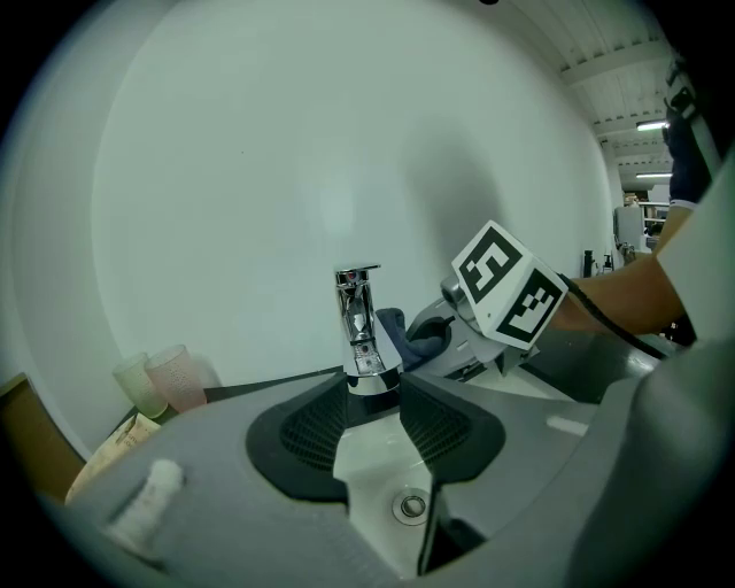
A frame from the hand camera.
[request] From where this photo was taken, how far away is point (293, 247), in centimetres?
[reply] 23.8 cm
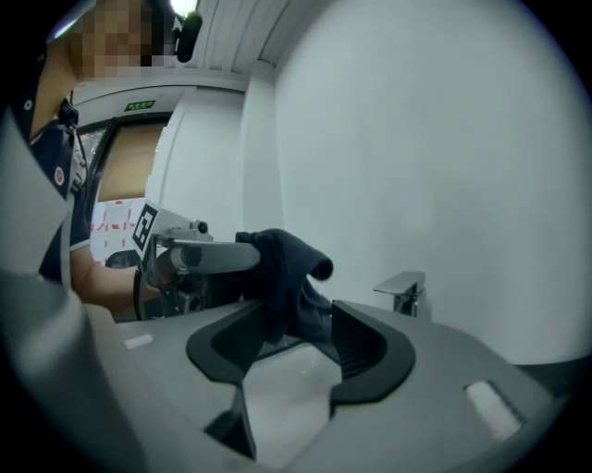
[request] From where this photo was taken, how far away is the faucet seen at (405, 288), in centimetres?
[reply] 14.3 cm
